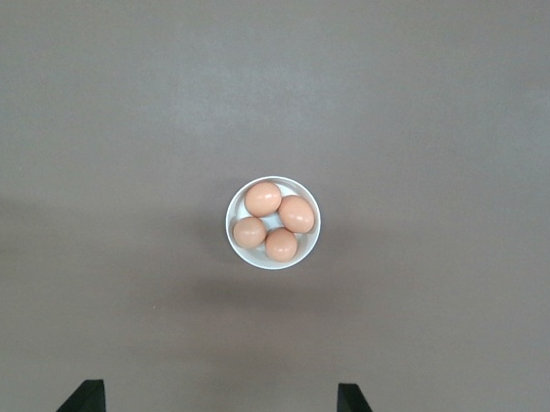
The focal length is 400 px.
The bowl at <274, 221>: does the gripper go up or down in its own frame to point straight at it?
Up.
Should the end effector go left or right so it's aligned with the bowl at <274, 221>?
Right.
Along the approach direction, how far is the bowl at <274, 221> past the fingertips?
Approximately 37.1 centimeters.
